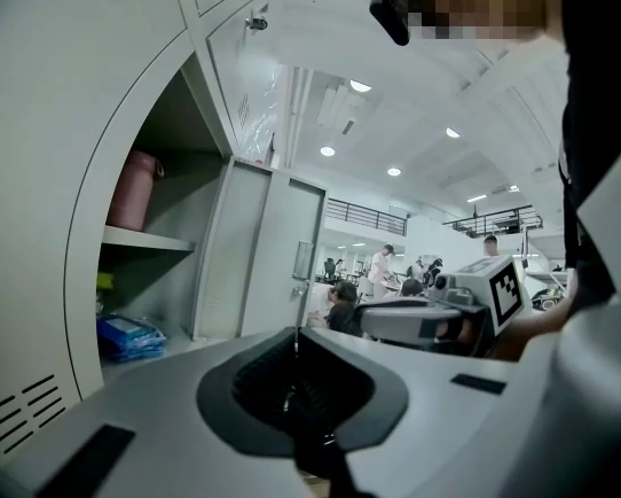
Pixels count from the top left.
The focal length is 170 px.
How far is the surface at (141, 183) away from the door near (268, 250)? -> About 0.29 m.
